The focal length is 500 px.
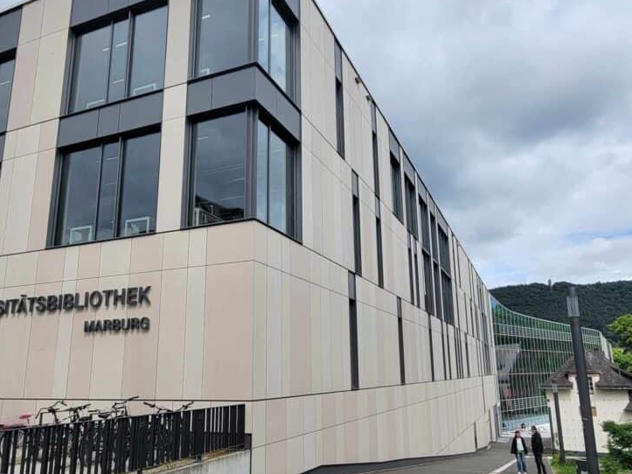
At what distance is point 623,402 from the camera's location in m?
31.2

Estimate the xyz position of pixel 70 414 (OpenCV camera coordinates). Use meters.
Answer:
(-5.66, 4.08, 11.26)

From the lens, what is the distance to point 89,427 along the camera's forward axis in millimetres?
6927

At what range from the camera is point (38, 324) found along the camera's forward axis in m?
12.7

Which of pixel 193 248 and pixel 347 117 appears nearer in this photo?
pixel 193 248

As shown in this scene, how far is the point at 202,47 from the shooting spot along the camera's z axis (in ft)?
41.9

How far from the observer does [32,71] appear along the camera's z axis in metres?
15.1

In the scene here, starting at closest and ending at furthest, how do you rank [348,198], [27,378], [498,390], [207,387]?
[207,387]
[27,378]
[348,198]
[498,390]

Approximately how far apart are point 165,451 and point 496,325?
59564 millimetres

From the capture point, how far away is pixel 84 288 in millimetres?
12371

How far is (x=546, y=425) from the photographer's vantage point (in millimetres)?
60726

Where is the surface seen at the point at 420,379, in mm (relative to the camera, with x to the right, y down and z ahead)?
(5105, 6928, 23956)

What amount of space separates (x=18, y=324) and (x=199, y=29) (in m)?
9.08

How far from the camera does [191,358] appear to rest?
34.8 ft

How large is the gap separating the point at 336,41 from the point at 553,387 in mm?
25124

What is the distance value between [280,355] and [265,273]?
1947 mm

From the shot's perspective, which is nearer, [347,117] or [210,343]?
[210,343]

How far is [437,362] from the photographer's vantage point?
93.0 ft

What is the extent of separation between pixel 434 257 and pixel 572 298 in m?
18.9

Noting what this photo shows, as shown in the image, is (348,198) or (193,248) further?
(348,198)

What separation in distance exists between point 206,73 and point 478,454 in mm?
31937

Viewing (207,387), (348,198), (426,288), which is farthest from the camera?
(426,288)

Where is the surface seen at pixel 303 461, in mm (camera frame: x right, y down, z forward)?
(-292, 5346, 11634)
